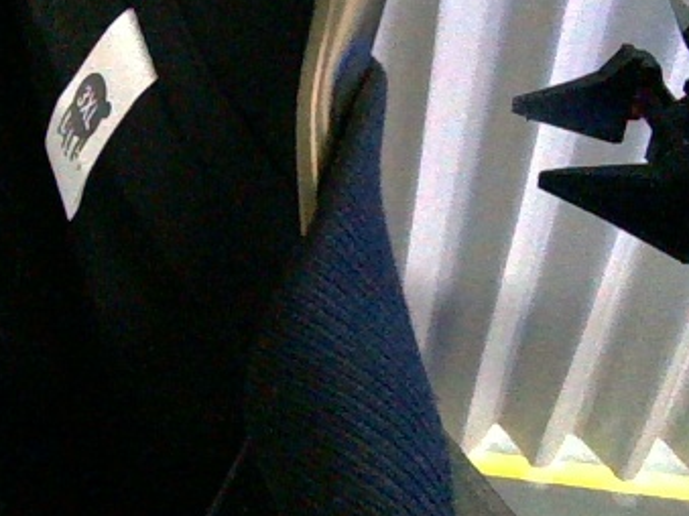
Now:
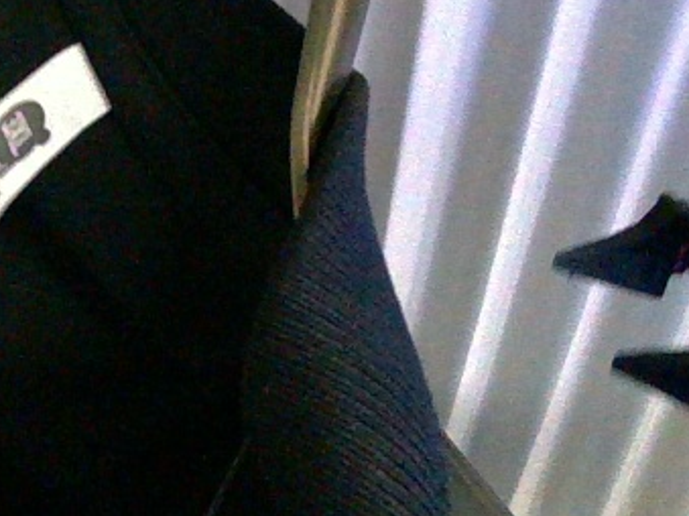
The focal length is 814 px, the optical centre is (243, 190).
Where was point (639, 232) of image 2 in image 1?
[590, 79]
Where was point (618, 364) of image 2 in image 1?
[541, 184]
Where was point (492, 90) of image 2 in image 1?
out of view
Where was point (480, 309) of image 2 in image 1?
[522, 197]
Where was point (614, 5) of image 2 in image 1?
out of view
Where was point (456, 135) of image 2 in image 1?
[494, 21]
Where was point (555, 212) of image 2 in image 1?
hidden
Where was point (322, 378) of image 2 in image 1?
on the gripper
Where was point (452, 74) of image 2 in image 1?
out of view
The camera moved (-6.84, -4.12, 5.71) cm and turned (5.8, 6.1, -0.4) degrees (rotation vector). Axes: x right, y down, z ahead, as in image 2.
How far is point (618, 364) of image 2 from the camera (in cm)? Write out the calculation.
Match in image 1: (541, 184)
Lens distortion: small
With the camera's turn undone = (541, 184) rotated by (-5.8, -6.1, 0.4) degrees = (447, 267)
Shift in x = 447 - 618 = -171 px
Pixels from centre = 447 - 243 = 204 px
Depth = (focal length * move right - pixels from centre * move ahead) / shift = (814 * (-6.84) - 204 * 5.71) / (-171) = (-5567.76 - 1164.84) / (-171) = -6732.6 / (-171) = 39.4 cm
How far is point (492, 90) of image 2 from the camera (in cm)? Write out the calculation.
Match in image 1: out of view, so can't triangulate
Estimated depth ≈ 111.0 cm
